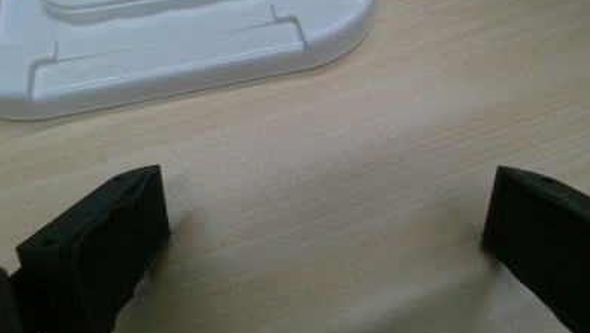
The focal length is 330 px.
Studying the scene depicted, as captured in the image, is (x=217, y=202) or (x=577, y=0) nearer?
(x=217, y=202)

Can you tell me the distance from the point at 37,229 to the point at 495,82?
0.166 m

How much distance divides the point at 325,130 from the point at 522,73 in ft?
0.268

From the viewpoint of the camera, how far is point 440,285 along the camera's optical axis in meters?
0.094

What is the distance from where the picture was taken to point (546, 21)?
137mm

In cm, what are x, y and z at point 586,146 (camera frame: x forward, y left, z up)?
(11.2, -10.0, 0.7)

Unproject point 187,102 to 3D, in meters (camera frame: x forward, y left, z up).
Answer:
(0.121, 0.040, 0.024)

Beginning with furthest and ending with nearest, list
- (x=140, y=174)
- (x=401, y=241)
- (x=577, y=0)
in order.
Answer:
1. (x=577, y=0)
2. (x=401, y=241)
3. (x=140, y=174)

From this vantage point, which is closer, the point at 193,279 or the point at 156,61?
the point at 193,279

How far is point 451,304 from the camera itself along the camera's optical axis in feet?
0.300

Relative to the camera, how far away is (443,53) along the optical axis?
130mm

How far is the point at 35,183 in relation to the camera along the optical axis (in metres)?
0.109

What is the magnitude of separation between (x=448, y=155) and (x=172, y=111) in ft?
0.323

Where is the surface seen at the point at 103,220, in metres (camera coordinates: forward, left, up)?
(0.062, 0.036, -0.010)

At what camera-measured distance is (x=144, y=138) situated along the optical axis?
0.115 metres

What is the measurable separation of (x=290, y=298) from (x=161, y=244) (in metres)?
0.038

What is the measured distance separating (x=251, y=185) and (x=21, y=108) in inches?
3.31

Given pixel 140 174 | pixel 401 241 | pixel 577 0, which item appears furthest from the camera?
pixel 577 0

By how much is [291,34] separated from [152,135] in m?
0.062

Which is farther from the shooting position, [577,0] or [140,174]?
[577,0]

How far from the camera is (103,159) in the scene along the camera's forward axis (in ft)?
0.367

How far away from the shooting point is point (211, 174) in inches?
4.29

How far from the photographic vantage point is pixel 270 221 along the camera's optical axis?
0.335ft
